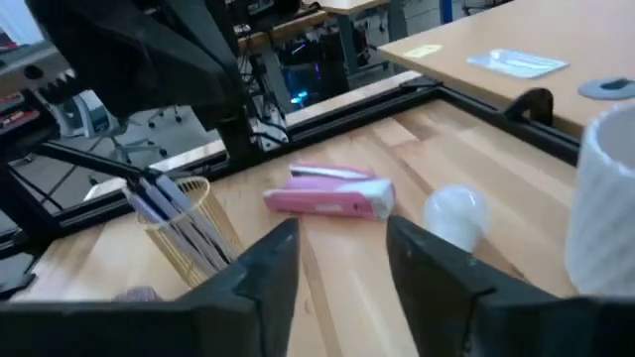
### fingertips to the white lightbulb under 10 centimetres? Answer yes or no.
no

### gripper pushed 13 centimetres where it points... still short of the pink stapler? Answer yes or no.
yes

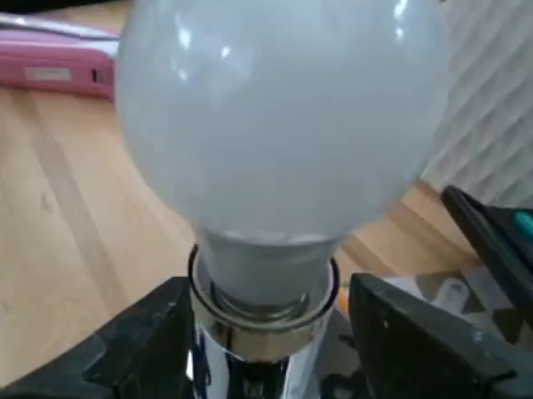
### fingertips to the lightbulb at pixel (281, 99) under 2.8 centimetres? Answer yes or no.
no

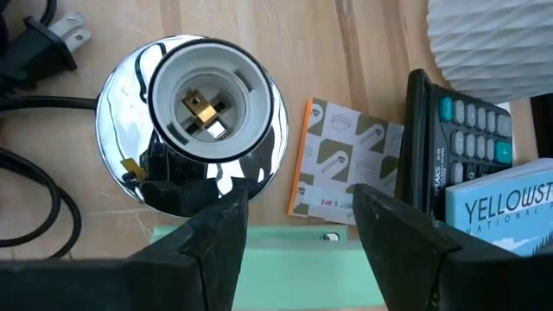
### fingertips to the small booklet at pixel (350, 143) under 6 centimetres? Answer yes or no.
no

